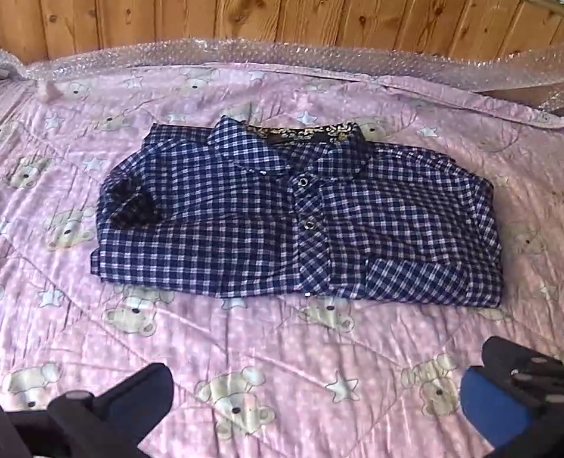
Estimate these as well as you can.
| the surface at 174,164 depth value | 40.6 cm |
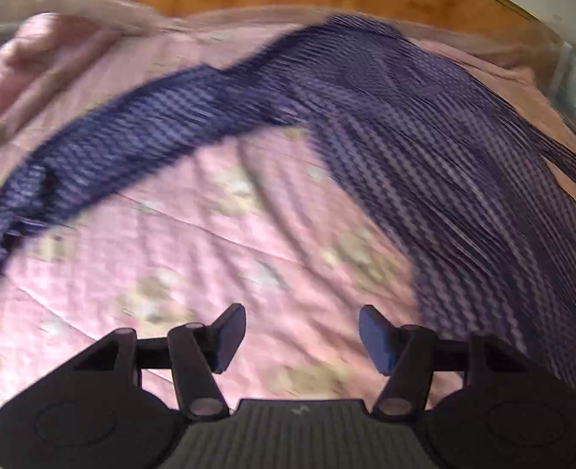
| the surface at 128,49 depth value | 41.3 cm |
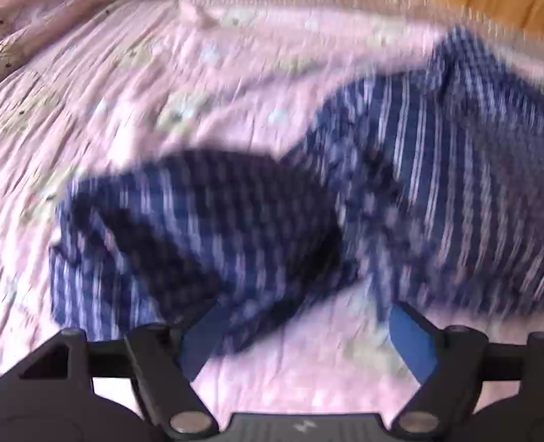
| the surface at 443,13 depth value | 39.0 cm |
